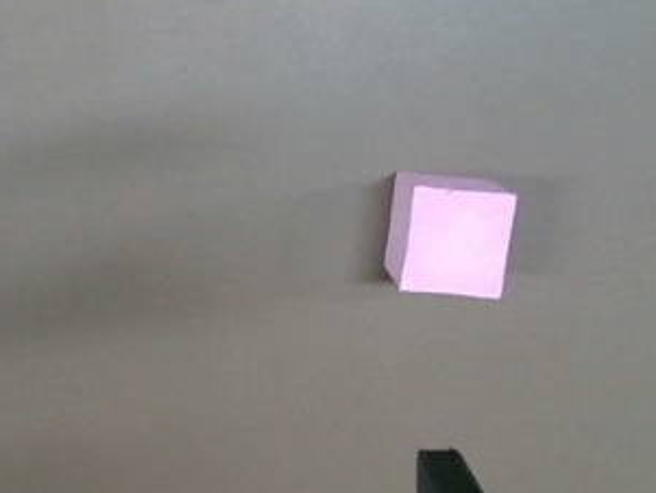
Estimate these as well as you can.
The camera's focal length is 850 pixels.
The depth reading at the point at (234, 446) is 58.4 cm.
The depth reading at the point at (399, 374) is 58.3 cm.
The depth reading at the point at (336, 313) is 56.9 cm.
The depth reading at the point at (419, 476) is 16.2 cm.
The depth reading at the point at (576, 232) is 57.2 cm.
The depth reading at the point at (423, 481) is 15.4 cm.
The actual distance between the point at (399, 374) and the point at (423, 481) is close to 43.2 cm.
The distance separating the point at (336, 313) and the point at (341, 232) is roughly 5.4 cm.
